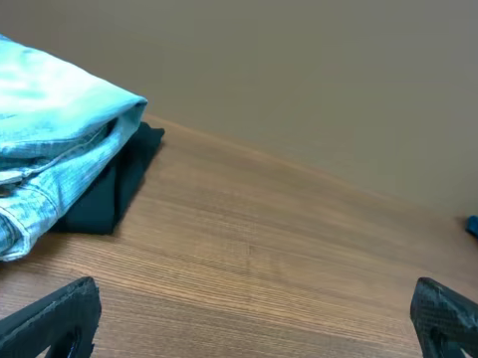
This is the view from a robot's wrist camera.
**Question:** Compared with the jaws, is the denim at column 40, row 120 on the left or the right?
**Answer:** left

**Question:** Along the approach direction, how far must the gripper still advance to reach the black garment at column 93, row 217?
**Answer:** 190 mm

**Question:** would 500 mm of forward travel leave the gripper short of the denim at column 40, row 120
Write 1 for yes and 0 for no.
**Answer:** 0

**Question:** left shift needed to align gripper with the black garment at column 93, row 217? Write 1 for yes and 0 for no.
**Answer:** 1

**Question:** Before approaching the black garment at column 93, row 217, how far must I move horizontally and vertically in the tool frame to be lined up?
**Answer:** 158 mm left, 96 mm down

